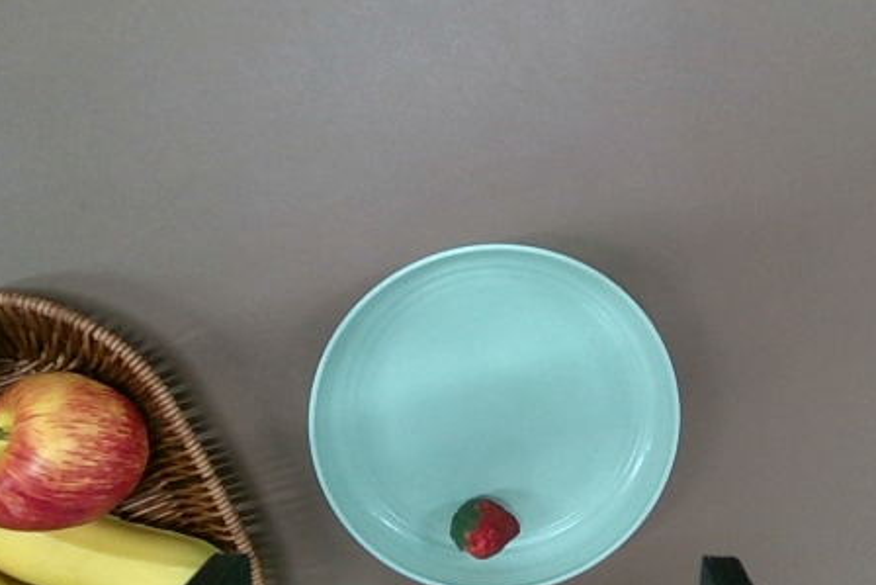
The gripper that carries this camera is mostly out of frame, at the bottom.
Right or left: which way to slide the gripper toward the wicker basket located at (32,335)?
left
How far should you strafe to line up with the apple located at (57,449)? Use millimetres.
left: 200 mm
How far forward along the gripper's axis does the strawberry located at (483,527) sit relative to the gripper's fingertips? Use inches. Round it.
approximately 9 in
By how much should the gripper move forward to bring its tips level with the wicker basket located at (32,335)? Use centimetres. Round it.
approximately 22 cm
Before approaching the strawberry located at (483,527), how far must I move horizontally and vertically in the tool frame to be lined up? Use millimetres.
left: 13 mm, down: 89 mm
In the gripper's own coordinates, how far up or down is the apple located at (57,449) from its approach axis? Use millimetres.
down: 26 mm
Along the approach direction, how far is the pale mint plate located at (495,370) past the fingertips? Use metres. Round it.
approximately 0.26 m
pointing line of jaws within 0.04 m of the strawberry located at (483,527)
nope
